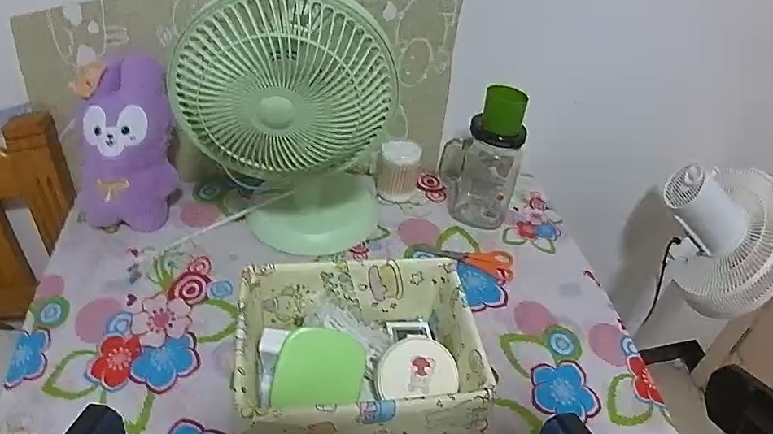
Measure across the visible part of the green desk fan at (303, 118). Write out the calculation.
Actual span ≈ 21.3 cm
Edges: (169, 95), (383, 132)
Apparent span = √((383 - 169)² + (132 - 95)²) = 217 px
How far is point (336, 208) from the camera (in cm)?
64.4
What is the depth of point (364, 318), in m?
0.497
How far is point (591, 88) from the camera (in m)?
0.677
